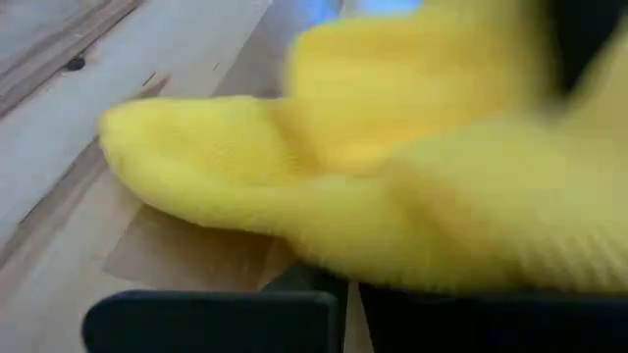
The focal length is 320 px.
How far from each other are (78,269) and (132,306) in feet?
0.20

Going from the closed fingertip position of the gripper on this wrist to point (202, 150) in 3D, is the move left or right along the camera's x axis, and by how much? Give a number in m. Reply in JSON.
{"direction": "left", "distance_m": 0.048}

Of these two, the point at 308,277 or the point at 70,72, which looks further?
the point at 70,72

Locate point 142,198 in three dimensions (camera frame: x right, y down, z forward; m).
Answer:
(-0.052, 0.006, 0.094)

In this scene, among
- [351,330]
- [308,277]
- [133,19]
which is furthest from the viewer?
[133,19]

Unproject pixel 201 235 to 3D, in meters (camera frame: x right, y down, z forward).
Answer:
(-0.035, 0.017, 0.097)

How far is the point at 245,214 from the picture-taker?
0.09m

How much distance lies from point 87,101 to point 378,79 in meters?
0.10

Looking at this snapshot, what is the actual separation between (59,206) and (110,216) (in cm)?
1.3

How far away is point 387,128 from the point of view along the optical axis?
11.2cm

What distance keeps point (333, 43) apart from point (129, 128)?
0.260 feet

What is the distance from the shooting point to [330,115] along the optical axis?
11.4 cm

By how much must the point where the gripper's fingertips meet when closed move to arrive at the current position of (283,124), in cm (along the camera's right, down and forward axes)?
(-2.2, -3.9, 0.6)

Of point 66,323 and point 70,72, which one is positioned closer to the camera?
point 66,323

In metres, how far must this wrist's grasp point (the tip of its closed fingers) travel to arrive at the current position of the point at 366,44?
0.07

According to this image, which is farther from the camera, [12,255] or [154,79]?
[154,79]

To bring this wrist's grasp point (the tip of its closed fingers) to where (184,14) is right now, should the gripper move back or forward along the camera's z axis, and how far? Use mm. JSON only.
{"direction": "forward", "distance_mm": 40}

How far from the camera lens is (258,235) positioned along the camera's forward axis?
0.10m

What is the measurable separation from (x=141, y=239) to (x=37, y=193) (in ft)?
0.10

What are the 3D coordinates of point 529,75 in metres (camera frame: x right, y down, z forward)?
(0.071, -0.035, 0.106)

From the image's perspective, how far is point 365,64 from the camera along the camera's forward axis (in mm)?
122

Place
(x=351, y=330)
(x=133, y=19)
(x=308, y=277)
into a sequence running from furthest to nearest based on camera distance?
(x=133, y=19), (x=351, y=330), (x=308, y=277)

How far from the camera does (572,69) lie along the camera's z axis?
97mm

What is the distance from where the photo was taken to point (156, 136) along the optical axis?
10.3 centimetres

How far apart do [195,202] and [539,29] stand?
0.13 metres

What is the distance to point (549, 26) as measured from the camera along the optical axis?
4.15 inches

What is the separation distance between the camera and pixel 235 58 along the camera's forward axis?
147mm
